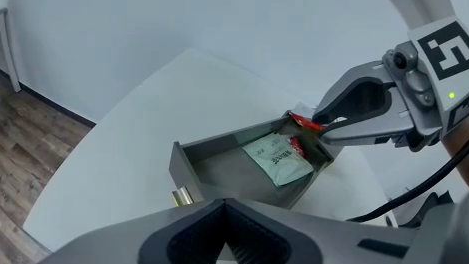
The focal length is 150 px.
(1) Which has the larger distance to the camera, the grey tray or the green packet? Return JSON.
Solution: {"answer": "green packet"}
(2) Would you mind estimating how wide the green packet is (cm)? Return JSON.
Solution: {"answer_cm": 8.6}
